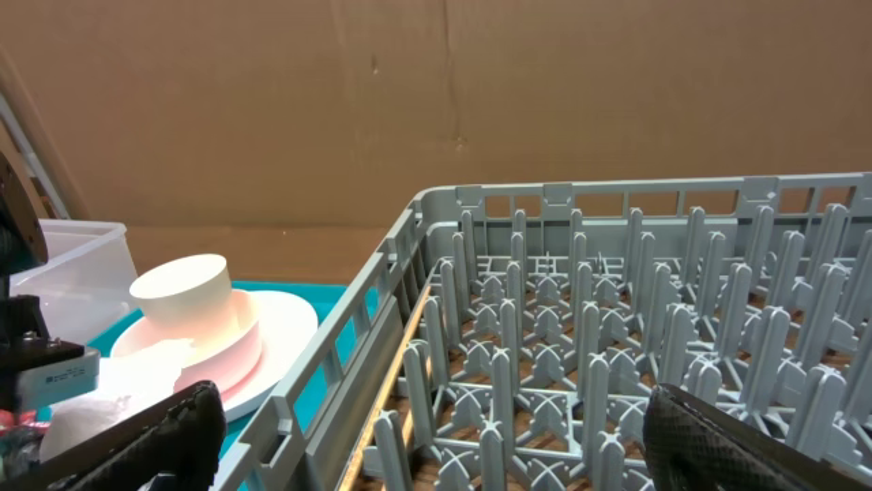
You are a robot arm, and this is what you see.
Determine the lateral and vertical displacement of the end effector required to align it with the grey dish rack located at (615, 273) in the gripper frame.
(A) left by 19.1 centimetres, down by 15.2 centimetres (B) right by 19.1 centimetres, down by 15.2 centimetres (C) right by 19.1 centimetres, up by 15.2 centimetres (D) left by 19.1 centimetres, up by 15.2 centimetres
(B)
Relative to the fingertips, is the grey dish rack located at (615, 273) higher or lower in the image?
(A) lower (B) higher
(B)
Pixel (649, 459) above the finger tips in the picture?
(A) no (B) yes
(A)
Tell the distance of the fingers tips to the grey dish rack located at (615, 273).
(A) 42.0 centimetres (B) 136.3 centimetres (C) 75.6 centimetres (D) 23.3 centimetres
(A)
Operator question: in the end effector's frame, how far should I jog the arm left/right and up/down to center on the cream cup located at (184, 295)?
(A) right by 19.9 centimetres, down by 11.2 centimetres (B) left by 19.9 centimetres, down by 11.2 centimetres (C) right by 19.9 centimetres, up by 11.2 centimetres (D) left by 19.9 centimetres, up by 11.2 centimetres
(B)
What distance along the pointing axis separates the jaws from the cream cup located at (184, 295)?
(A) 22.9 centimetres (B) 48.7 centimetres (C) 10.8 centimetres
(A)
